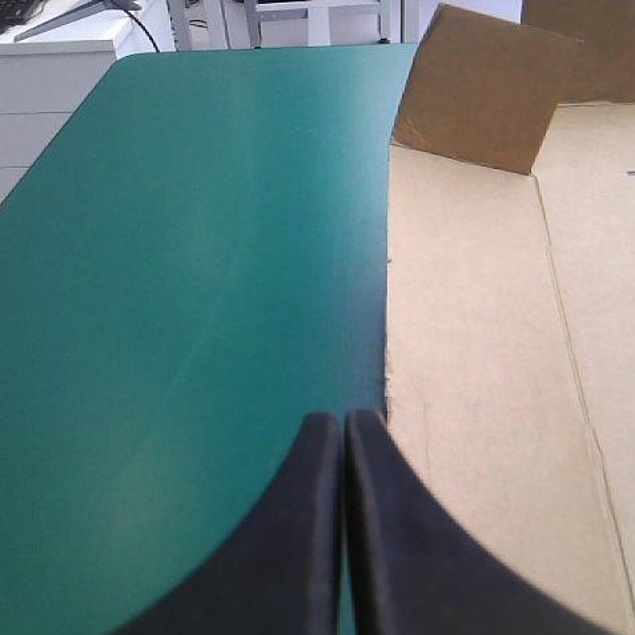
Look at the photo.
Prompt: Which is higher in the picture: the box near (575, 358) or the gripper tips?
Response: The box near (575, 358)

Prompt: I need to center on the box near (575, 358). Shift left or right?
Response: Right

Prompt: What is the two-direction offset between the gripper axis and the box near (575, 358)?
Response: Right by 13.1 cm / down by 9.2 cm

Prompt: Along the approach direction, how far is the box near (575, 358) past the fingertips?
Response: 22.0 cm

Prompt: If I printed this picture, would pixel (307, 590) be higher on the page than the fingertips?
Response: No

